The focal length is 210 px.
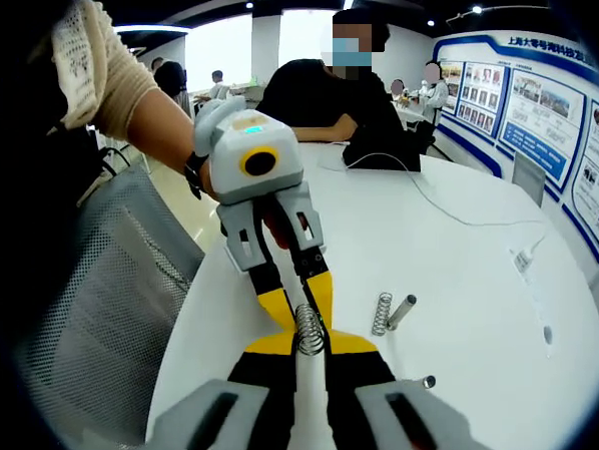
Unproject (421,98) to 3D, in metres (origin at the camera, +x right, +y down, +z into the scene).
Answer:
(1.313, -1.417, 1.741)

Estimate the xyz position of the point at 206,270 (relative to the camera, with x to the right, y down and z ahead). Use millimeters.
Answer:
(-127, 60, 264)

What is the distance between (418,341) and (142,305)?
13.10 inches

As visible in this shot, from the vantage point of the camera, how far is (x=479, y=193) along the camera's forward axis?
0.464 meters

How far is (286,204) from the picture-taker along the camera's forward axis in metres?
0.182

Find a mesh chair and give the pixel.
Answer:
(118, 304)

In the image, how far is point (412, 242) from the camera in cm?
30.9

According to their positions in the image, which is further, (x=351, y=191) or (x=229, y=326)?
(x=351, y=191)

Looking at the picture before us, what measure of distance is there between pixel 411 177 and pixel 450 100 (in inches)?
148.26

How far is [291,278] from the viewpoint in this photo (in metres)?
0.259

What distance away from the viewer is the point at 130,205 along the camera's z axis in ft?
0.656

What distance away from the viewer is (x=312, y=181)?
447 millimetres

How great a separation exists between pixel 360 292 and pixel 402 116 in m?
2.095

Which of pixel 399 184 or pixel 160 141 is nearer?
pixel 160 141

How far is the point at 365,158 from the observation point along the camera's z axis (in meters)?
0.502

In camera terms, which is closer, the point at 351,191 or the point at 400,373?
the point at 400,373

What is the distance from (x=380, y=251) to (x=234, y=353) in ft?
0.778

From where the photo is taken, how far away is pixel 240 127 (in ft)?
0.443
